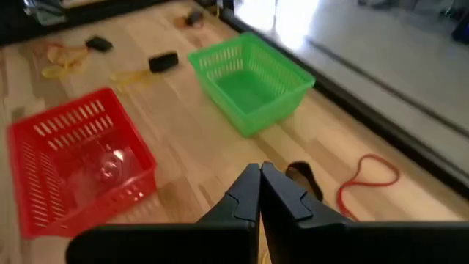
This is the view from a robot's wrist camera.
Answer right or left: which side of the red basket at (83,164) is the gripper on in the image? Right
Is it true that advancing the gripper 300 millimetres would make its fingertips undershoot the red basket at (83,164)? No
Answer right or left: where is the green basket at (256,84) relative to the red basket at (83,164) in the photo? Right
To be placed on the red basket at (83,164), does the green basket at (256,84) have to go down or up in the frame? Down
